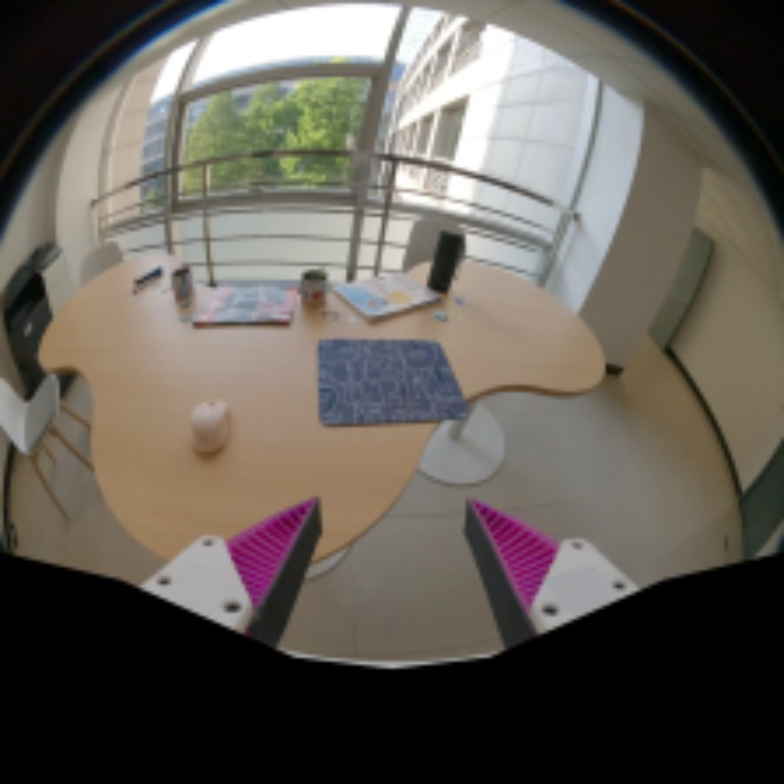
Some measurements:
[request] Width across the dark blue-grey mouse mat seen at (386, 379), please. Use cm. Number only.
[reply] 29.6
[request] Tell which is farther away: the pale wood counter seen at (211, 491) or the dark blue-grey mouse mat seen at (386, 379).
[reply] dark blue-grey mouse mat
